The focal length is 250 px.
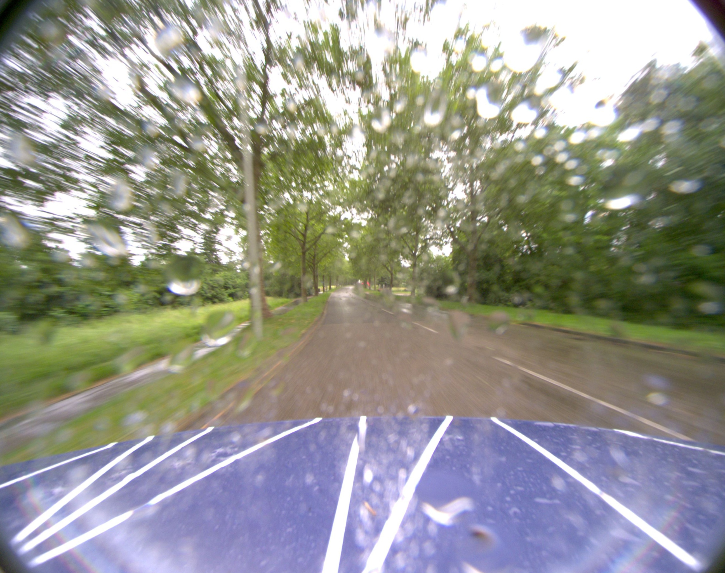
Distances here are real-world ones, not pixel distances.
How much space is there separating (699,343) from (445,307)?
11.0m

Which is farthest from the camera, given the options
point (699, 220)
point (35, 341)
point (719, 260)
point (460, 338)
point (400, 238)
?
point (400, 238)

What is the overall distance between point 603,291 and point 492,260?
15575 millimetres

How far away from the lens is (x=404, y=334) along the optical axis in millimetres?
8347

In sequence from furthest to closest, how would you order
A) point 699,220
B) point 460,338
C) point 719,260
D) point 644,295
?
point 644,295
point 699,220
point 719,260
point 460,338

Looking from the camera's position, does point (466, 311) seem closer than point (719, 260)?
No

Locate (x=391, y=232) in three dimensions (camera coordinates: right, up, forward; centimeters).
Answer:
(362, 742, 3309)

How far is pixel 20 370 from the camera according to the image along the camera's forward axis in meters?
8.67

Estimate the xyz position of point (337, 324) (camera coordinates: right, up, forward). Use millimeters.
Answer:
(-1119, -1518, 10902)

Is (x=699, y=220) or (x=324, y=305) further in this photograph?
(x=324, y=305)

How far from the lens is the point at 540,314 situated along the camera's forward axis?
10485mm

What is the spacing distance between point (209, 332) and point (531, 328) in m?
18.7

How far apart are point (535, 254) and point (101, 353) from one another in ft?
114

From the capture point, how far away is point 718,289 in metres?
9.42

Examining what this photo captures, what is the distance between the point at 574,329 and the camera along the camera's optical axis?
7.72 m

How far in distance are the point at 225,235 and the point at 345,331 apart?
5018mm

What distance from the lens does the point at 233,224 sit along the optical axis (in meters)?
7.02

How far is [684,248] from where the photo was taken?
943cm

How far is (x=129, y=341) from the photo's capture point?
42.3ft

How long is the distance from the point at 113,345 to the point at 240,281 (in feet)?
115

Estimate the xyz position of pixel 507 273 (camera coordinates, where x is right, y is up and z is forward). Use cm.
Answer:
(1683, 181, 2985)

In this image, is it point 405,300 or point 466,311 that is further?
point 405,300

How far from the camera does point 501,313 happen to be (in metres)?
11.3
